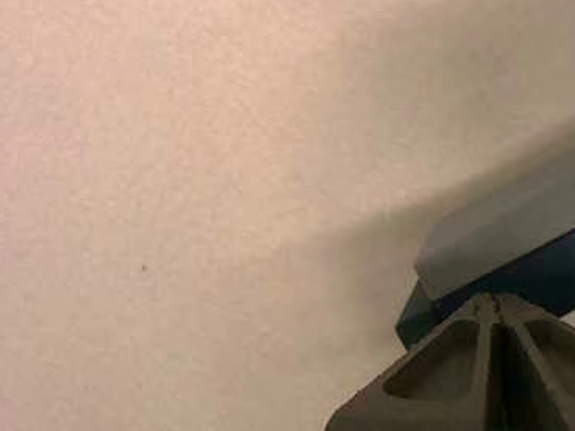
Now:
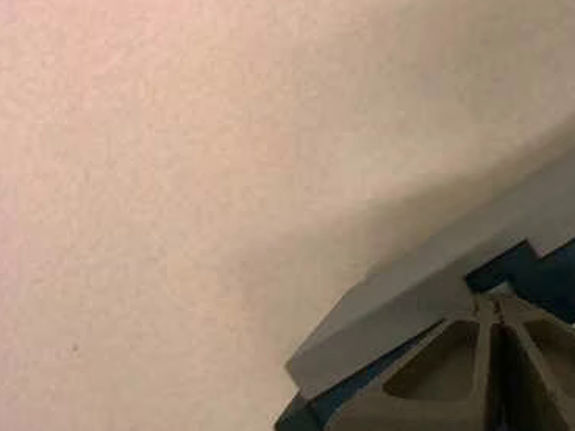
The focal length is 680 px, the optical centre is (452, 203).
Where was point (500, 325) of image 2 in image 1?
on the gripper
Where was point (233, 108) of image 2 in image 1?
[327, 33]
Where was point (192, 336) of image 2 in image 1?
[264, 264]
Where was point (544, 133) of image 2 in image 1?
out of view
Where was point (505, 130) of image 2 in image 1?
out of view
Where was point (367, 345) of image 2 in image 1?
[502, 247]
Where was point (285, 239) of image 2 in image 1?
[368, 170]
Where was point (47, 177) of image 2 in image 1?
[129, 90]
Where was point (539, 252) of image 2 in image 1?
out of view
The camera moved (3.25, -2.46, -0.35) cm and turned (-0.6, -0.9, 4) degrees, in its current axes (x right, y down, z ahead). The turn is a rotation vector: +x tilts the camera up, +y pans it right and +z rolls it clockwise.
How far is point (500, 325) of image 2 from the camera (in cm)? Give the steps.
Match in image 1: it moves with the camera, so can't triangulate
Depth ≈ 12.6 cm
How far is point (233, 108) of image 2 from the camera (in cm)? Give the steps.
Match in image 1: (327, 33)
Lens distortion: small
Corrected for the turn = (327, 33) rotated by (0.6, 0.9, -4) degrees = (326, 35)
Disparity in x = 326 - 233 = 93 px
Pixels from centre = 326 - 452 = -126 px
Depth = (focal length × move right - pixels from centre × move ahead) / disparity = (680 × 3.25 - (-126) × (-0.35)) / 93 = (2210 - 44.1) / 93 = 2165.9 / 93 = 23.3 cm
